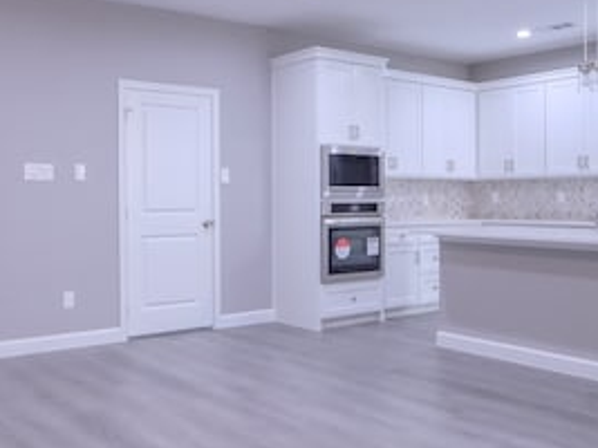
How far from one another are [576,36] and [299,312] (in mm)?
3985

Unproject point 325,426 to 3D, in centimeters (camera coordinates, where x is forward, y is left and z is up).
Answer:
(356, -14, -105)

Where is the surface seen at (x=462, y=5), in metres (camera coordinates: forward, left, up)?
(5.76, -1.41, 1.89)

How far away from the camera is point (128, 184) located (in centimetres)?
564

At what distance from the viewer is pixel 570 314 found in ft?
15.0

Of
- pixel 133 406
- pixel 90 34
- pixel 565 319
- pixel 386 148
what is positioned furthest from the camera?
pixel 386 148

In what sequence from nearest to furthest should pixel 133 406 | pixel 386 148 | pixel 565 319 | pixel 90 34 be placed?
pixel 133 406
pixel 565 319
pixel 90 34
pixel 386 148

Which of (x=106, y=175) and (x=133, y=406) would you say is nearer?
(x=133, y=406)

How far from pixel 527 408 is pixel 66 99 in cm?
401

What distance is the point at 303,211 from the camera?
6202 mm

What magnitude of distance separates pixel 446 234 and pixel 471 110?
3.16m

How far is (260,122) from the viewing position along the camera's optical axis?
6460 mm

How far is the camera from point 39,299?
17.0ft

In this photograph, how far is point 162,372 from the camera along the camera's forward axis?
465 centimetres

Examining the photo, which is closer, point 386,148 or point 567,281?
point 567,281

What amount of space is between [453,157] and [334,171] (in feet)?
6.75

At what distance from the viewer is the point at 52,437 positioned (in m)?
3.40

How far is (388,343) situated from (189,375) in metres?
1.80

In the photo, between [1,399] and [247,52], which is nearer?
[1,399]

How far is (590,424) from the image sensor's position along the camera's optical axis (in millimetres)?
3601

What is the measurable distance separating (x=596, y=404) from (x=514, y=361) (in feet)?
3.12

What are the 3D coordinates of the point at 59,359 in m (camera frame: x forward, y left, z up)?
(5.00, 1.78, -1.00)

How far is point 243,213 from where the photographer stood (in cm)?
635
